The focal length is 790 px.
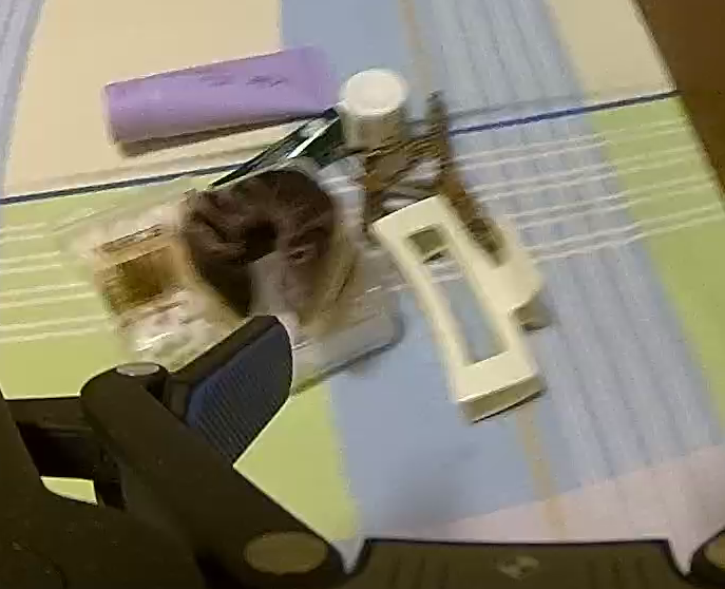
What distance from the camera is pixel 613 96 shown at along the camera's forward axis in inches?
14.40

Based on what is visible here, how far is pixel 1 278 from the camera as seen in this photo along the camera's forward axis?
33.8cm

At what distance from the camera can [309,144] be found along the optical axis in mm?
349

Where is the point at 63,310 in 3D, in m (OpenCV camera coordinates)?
(-0.131, 0.011, 0.329)

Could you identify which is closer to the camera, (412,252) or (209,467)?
(209,467)

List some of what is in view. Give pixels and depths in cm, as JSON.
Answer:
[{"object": "lilac tube", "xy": [217, 105], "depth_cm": 35.2}, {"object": "dark hair scrunchie", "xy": [260, 236], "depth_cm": 27.0}, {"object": "small white-capped bottle", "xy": [373, 110], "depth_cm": 31.7}]

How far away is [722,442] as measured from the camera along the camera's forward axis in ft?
0.924

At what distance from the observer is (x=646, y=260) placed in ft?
1.062

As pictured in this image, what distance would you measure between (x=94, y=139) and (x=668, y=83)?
290 mm

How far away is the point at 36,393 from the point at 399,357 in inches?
6.03

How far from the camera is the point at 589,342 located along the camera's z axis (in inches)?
12.11

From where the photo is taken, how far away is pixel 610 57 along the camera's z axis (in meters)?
0.377

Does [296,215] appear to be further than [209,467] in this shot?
Yes

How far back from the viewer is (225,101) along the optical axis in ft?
1.157

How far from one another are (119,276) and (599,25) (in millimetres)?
272

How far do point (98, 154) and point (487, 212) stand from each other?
18.7 cm

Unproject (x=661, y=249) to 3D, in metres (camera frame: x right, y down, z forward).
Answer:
(0.129, -0.017, 0.325)

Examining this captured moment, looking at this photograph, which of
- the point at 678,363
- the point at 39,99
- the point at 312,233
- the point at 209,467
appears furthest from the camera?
the point at 39,99
